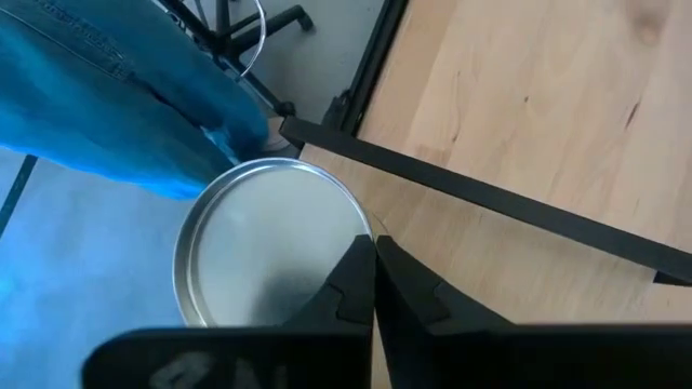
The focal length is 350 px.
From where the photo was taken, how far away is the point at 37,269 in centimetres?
153.2

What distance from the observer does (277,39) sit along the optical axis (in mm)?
1402

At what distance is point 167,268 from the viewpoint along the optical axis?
136.7cm

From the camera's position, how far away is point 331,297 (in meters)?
0.07

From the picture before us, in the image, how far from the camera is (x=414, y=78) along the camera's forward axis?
36.8cm

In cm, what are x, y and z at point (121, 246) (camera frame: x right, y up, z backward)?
(-92.2, -22.0, -143.8)

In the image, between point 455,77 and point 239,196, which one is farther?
point 455,77

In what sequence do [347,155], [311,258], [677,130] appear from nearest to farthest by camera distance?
[311,258], [347,155], [677,130]

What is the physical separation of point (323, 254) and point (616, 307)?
0.15 meters

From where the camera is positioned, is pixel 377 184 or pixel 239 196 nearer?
pixel 239 196

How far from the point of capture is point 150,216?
4.662 ft

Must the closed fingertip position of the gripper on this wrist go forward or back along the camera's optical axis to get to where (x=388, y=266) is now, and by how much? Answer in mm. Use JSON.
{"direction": "back", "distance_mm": 26}

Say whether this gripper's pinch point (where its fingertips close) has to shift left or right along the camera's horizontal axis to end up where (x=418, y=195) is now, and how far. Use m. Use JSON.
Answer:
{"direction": "right", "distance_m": 0.031}

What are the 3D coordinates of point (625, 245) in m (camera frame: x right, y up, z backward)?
(0.115, -0.021, -0.142)

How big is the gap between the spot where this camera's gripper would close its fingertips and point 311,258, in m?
0.02

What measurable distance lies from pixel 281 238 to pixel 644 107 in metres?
0.35

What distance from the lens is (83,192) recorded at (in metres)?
1.53

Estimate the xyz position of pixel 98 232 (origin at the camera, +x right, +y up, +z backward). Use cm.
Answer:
(-104.5, -16.6, -147.7)

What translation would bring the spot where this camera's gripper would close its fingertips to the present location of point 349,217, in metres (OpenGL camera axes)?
(-0.009, 0.011, -0.004)

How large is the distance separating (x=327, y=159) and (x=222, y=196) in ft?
0.32

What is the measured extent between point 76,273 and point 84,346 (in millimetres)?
299

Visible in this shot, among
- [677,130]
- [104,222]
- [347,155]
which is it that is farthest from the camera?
[104,222]

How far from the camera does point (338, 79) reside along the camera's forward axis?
4.283 ft

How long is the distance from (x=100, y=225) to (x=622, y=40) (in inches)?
69.43

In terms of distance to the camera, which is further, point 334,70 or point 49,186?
point 49,186

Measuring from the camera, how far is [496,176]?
12.99 inches

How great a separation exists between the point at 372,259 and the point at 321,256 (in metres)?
0.03
